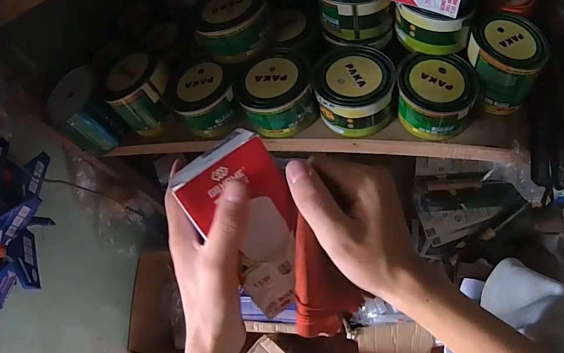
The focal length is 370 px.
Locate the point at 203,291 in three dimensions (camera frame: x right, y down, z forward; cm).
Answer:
(-5.6, 7.8, 24.3)

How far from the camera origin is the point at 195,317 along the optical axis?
9.84 inches

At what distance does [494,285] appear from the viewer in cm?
48.2

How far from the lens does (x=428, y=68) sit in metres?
0.429

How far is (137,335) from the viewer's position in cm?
78.9

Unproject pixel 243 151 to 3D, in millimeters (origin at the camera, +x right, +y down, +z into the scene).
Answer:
(-26, -17, 250)

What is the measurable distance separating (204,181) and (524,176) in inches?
16.98

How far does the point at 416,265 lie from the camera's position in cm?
24.4

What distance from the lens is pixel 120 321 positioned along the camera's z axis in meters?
0.770

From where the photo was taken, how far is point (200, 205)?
0.249 meters

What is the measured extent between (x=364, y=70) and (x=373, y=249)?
0.281m

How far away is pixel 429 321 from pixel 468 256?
20.10 inches

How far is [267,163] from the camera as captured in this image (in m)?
0.256

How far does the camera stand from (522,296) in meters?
0.386

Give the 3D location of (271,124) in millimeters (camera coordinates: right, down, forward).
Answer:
(-15, -68, 477)
